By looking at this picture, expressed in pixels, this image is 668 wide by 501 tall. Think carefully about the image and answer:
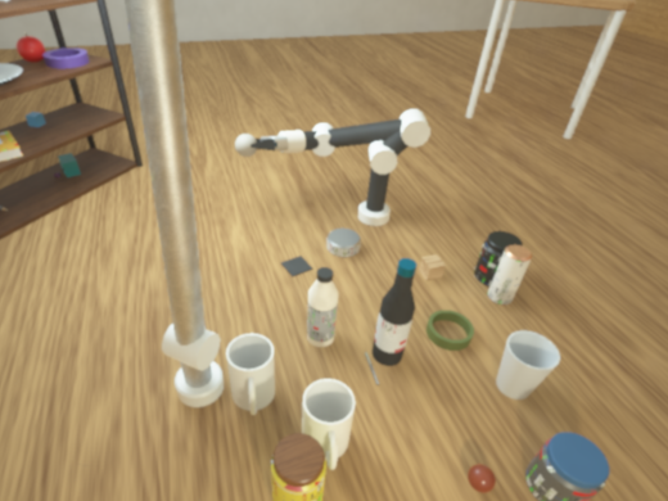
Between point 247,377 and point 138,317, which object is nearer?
point 247,377

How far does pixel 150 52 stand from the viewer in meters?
0.44

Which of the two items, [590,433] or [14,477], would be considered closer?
[14,477]

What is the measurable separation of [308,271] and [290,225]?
200 mm

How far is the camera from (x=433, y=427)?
2.476 feet

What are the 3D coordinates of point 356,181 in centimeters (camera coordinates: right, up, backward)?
(6.8, 21.8, -142.1)

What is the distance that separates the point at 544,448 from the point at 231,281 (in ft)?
2.24

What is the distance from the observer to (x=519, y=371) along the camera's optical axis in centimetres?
76.2

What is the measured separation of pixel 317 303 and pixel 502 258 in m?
0.42

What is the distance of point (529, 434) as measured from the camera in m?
0.76

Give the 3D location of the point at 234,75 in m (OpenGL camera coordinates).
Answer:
(-0.502, 0.875, -2.213)

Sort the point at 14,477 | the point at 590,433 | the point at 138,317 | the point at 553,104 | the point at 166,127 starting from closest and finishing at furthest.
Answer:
the point at 166,127 → the point at 14,477 → the point at 590,433 → the point at 138,317 → the point at 553,104

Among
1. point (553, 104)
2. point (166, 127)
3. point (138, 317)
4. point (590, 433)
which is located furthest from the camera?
point (553, 104)

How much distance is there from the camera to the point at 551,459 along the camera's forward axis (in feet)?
2.07

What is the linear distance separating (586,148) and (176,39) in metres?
1.69

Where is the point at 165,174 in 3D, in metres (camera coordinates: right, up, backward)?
(-0.201, 0.091, -0.515)

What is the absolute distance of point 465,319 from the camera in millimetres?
933

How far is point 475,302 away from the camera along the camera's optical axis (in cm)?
101.2

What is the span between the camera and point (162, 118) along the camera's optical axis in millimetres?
481

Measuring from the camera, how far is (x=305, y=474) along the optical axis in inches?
21.48

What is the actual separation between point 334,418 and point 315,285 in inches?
9.16

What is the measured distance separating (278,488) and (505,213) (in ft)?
3.40
